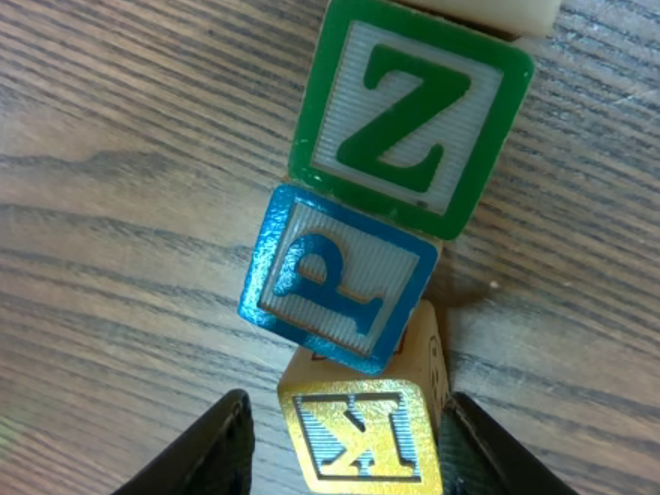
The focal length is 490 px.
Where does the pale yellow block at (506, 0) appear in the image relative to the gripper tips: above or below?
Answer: above
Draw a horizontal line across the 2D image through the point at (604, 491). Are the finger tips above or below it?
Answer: above
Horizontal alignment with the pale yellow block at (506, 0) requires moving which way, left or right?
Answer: right
